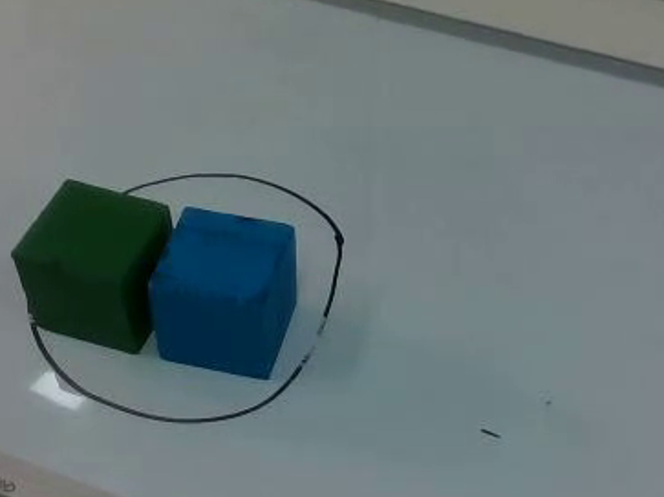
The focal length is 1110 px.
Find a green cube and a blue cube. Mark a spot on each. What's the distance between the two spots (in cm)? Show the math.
Green cube: pixel (88, 253), depth ≈ 46.8 cm
Blue cube: pixel (224, 289), depth ≈ 45.4 cm
Gap across the image ≈ 6.0 cm
Depth gap = 46.8 - 45.4 = 1.4 cm
Total distance = √(gap across the image² + depth gap²) = √(6.0² + 1.4²) = 6.2 cm
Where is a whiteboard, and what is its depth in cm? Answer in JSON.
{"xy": [516, 463], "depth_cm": 46.4}
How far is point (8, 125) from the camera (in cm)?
60.4
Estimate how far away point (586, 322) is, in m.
0.517
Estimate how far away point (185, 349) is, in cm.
48.3
